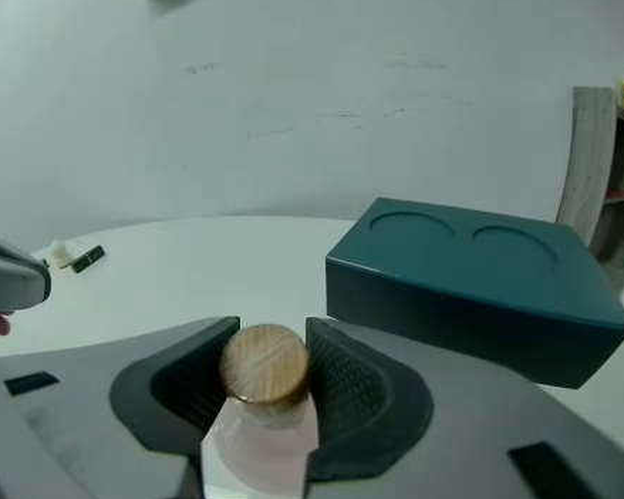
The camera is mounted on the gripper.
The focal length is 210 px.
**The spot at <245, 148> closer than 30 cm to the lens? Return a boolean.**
False

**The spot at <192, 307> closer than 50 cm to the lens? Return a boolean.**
True

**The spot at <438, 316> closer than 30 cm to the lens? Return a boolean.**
True

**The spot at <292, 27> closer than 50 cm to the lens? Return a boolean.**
True

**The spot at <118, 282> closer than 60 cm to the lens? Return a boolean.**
True

